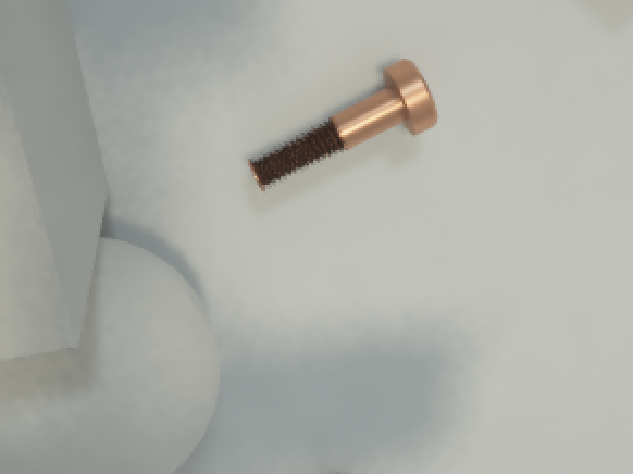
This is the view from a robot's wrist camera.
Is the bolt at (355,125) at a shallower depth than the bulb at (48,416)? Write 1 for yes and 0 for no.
0
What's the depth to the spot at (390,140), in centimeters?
Approx. 18.0 cm
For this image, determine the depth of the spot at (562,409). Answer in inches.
Approx. 8.5 in
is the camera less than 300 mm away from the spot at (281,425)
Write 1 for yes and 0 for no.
1
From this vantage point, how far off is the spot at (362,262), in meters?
Approx. 0.189 m
